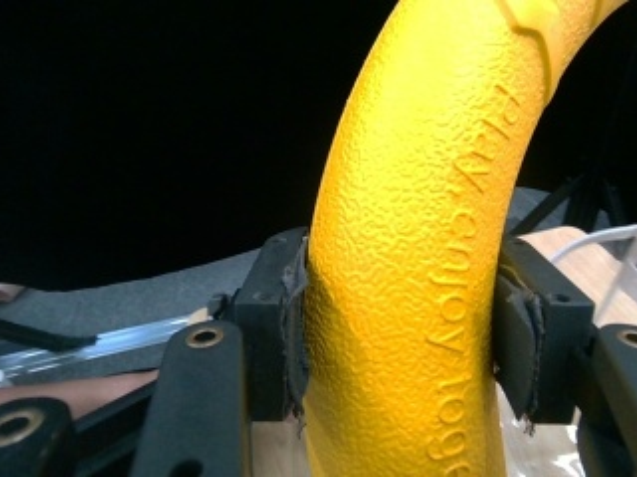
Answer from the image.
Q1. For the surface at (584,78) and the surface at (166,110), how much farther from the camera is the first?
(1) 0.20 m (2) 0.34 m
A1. (1) 0.20 m

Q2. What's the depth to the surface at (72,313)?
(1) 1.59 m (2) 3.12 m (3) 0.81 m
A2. (1) 1.59 m

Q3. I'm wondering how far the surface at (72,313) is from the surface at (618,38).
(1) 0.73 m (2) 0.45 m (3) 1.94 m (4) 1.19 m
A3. (3) 1.94 m

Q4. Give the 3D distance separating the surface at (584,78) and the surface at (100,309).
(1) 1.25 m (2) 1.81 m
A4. (2) 1.81 m

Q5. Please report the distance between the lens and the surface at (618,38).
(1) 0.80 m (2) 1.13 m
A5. (2) 1.13 m

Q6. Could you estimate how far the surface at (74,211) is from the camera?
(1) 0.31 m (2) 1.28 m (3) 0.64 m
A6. (2) 1.28 m

